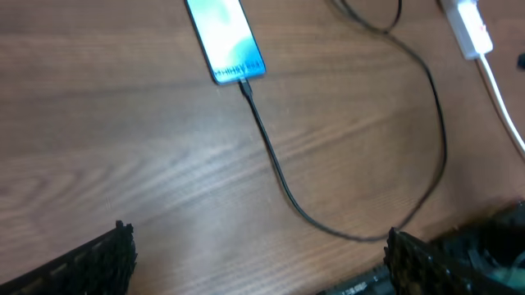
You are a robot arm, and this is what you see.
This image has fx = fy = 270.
**Question:** From fingertips to the phone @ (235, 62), what's the distance, in m? Answer in JSON.
**Answer:** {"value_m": 0.300}

